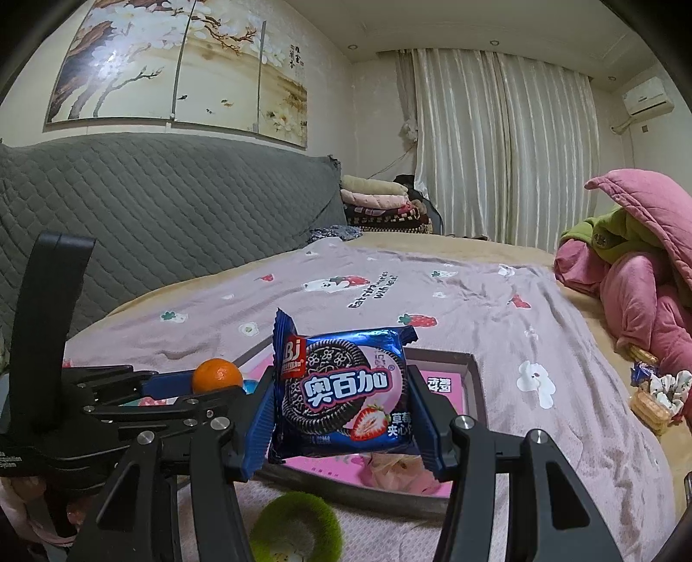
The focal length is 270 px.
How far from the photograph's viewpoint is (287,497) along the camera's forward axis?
158mm

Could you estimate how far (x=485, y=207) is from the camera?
228.1 cm

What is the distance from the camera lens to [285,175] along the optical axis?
130.2cm

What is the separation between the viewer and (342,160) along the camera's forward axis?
239.1 centimetres

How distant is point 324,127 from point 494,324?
2236 mm

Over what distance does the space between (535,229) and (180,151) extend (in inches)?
114.31

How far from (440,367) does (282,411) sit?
291 millimetres

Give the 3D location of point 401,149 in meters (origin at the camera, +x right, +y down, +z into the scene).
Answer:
(0.616, -1.627, 2.447)

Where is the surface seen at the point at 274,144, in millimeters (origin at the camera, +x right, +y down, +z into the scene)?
(-447, -1025, 1457)

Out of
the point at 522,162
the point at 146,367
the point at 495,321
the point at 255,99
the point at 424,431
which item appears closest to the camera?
the point at 424,431

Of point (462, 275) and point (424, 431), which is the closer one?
point (424, 431)

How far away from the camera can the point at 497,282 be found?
67.0 cm

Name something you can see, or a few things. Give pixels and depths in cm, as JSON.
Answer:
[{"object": "cookie packet", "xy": [346, 398], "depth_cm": 9.7}]

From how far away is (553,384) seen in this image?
27.3 centimetres

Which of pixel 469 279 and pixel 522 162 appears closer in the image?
pixel 469 279

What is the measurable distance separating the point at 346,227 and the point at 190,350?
1463 mm

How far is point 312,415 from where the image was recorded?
0.093 metres

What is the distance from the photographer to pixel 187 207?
0.776 m
